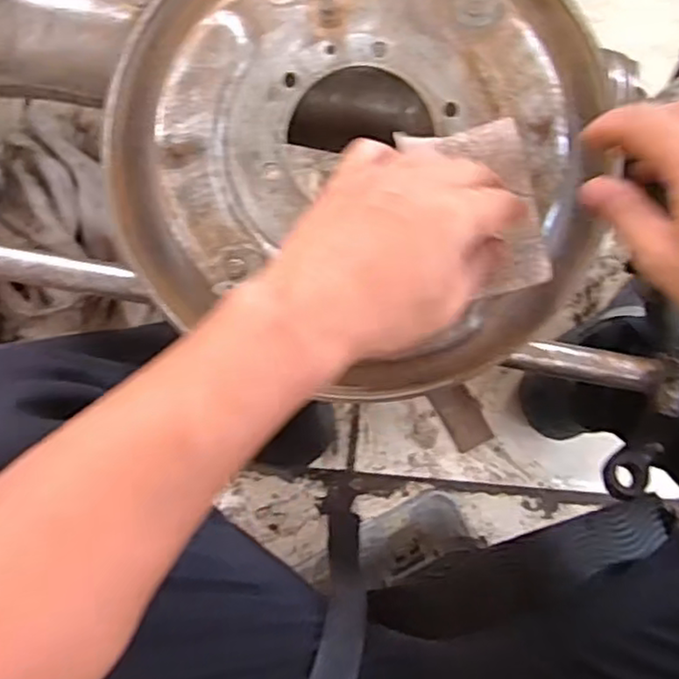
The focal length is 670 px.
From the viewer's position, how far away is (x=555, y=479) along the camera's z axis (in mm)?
750

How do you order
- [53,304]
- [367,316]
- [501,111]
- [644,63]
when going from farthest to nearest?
[644,63] > [53,304] > [501,111] > [367,316]

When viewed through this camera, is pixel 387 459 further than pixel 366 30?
Yes

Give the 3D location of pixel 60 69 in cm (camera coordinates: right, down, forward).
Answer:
(-18.1, -17.6, 44.2)

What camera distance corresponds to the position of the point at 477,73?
1.287 feet

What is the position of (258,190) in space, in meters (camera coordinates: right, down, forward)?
(-0.048, -0.090, 0.404)

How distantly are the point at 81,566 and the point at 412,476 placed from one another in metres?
0.550

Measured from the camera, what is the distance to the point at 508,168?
38.7 centimetres

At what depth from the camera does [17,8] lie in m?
0.429

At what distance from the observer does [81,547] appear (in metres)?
0.249

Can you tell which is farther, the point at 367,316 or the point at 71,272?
the point at 71,272

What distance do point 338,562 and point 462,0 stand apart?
35.8 cm

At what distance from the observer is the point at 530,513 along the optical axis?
754mm

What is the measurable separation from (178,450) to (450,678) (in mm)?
245

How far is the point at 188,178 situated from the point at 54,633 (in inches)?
9.96

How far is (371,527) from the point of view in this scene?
28.92 inches

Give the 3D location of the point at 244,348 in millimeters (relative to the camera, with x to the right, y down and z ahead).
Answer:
(-37, 3, 267)

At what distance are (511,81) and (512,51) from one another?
19 mm

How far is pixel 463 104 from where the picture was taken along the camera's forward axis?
1.293 feet

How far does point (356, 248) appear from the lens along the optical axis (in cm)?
28.2

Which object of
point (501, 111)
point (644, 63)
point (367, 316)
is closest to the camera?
point (367, 316)

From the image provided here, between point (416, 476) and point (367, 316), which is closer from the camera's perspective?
point (367, 316)

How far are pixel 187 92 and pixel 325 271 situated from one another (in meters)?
0.194
